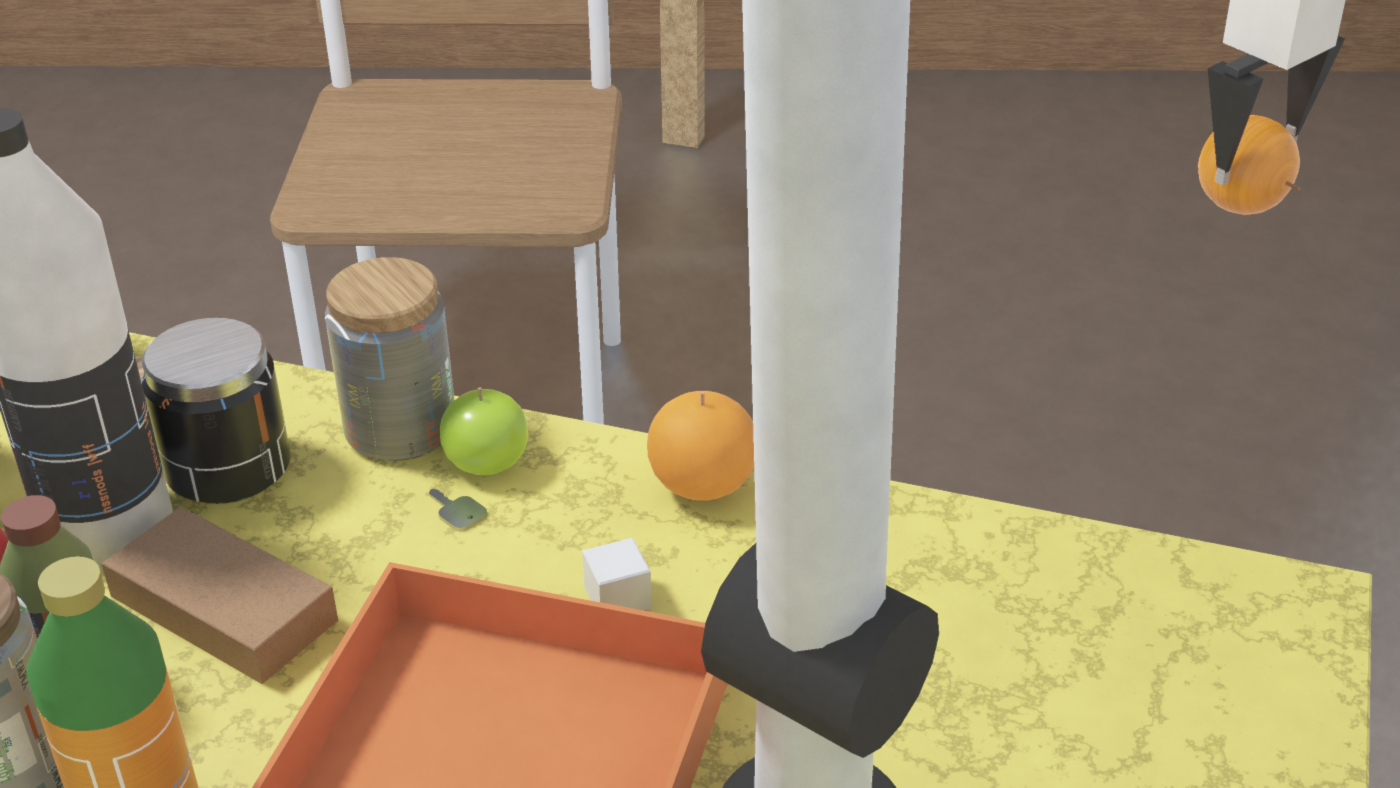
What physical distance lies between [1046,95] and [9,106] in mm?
2064

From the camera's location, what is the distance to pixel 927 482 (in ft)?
8.391

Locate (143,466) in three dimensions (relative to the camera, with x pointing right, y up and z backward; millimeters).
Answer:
(-366, -48, -1154)

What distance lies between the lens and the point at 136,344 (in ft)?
4.507

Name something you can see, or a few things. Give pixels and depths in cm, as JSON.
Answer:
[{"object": "key", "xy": [459, 511], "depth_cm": 120.9}, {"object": "bottle", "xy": [104, 688], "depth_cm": 89.6}]

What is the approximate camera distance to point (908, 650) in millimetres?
856

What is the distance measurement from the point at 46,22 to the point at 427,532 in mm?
2766

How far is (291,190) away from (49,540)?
4.502 ft

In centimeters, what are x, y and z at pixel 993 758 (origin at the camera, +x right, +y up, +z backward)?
(17.3, -21.5, -103.6)

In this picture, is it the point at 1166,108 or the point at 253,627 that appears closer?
the point at 253,627

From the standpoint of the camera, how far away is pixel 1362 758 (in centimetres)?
103.5

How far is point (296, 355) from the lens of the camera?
9.233 feet

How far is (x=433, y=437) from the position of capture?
1.253 metres

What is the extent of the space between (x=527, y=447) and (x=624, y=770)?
31.4 cm

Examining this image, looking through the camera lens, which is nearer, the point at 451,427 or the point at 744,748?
the point at 744,748

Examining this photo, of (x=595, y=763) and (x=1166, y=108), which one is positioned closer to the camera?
(x=595, y=763)

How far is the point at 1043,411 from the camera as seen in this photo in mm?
2691

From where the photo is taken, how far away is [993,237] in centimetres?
308.7
